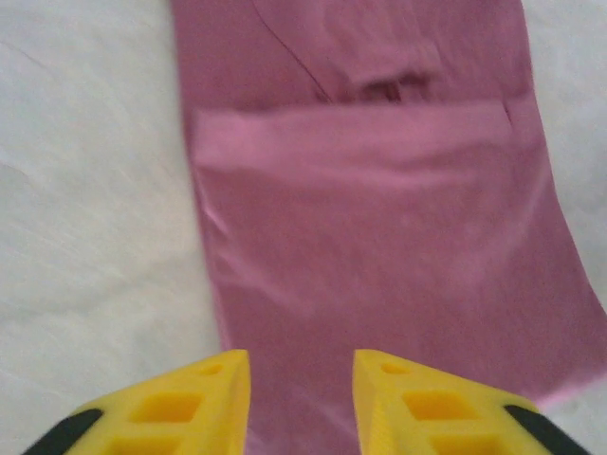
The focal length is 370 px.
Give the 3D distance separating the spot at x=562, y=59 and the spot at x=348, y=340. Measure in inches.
About 10.9 in.
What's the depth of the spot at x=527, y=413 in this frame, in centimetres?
Depth: 6.1 cm.
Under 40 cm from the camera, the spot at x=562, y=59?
Yes.
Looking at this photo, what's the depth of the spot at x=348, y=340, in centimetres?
20.5 cm or so.
